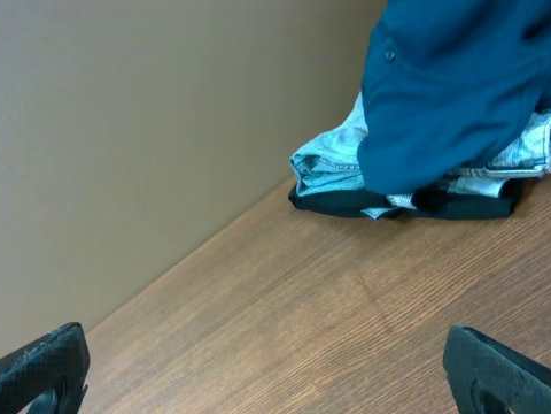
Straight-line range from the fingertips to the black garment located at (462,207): 27.4 cm.
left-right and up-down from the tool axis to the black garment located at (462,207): 15.8 cm right, 6.1 cm down.
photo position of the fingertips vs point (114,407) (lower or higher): Higher.
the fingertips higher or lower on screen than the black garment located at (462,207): Lower.
